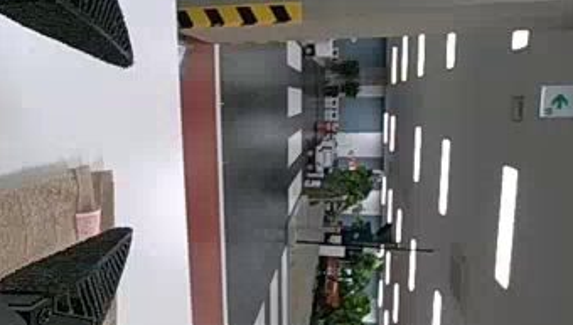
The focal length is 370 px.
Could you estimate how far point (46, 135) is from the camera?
12.21 inches

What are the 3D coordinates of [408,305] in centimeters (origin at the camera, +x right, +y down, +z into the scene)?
(299.3, 351.5, 922.0)

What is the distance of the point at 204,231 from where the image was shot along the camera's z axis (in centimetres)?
295.8

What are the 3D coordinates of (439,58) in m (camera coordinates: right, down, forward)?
(2.793, -1.925, 6.713)

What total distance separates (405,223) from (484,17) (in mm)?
8589

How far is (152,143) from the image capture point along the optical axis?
0.474 meters

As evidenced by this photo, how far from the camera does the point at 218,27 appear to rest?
2141 mm

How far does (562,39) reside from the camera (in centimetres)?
287.4

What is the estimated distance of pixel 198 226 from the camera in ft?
9.191

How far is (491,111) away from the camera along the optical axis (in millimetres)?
4267

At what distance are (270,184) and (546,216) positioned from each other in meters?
3.241

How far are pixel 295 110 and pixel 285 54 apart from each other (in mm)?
1508

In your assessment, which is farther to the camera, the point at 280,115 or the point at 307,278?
the point at 307,278

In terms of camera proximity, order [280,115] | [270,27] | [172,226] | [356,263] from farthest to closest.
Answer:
1. [356,263]
2. [280,115]
3. [270,27]
4. [172,226]

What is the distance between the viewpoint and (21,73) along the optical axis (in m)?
0.284

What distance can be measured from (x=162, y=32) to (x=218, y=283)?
3086 mm

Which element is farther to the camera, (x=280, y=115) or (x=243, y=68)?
(x=280, y=115)

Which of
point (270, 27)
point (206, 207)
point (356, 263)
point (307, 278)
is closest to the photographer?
point (270, 27)

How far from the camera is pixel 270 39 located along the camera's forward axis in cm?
257.0

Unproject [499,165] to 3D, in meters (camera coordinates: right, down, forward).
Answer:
(2.325, 0.033, 4.066)

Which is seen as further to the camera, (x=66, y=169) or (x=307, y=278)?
(x=307, y=278)

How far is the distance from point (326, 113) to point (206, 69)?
36.183 feet

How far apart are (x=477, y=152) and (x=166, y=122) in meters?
4.948
